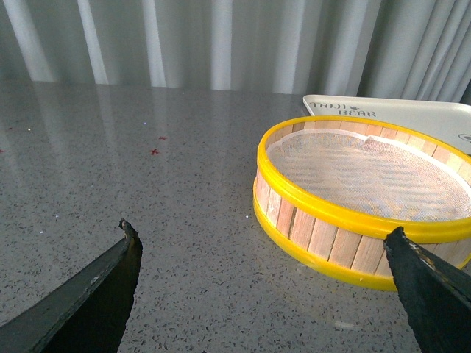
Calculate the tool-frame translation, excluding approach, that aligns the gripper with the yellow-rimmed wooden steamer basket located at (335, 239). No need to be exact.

To center the yellow-rimmed wooden steamer basket located at (335, 239) on the tool axis, the gripper moves 7 cm right and 8 cm down.

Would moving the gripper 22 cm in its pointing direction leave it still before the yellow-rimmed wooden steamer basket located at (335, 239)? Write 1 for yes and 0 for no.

0

